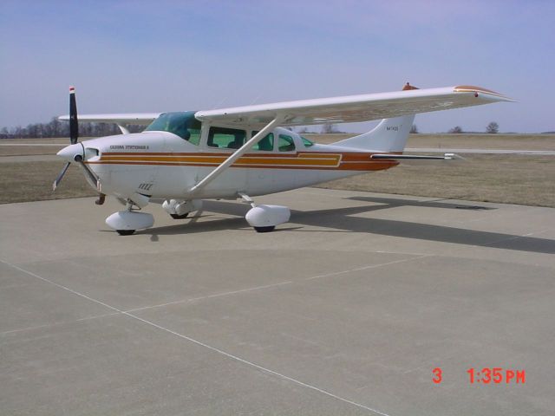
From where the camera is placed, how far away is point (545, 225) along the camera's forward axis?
1091 centimetres

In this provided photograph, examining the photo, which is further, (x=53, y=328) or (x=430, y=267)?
(x=430, y=267)

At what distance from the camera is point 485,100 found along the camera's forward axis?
7508 millimetres

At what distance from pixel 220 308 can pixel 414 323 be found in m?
1.91

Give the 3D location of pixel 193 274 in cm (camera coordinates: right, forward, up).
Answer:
(-106, 729, -84)

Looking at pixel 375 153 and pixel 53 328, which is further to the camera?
pixel 375 153

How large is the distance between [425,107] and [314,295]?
4548 mm

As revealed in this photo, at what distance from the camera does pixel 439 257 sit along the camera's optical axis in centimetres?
821

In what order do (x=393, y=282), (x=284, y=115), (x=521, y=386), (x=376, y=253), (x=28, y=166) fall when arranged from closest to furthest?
(x=521, y=386) → (x=393, y=282) → (x=376, y=253) → (x=284, y=115) → (x=28, y=166)

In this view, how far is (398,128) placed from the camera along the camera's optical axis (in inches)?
589

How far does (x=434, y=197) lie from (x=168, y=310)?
11.3 metres

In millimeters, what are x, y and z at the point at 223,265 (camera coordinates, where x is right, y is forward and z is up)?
(-738, 7801, -785)

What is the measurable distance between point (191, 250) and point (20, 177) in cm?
1512

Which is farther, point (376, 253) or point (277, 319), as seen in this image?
point (376, 253)

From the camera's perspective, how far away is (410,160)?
13.7 meters

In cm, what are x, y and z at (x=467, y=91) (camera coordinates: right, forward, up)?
(247, 744, 151)

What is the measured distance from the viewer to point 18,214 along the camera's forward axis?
1250 centimetres

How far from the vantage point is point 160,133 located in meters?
10.7

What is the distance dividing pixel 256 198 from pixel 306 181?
264 cm

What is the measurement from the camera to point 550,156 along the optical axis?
3816 centimetres

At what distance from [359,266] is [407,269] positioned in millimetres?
633

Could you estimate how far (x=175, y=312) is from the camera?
5691 millimetres

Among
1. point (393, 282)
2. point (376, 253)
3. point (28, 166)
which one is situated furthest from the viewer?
point (28, 166)
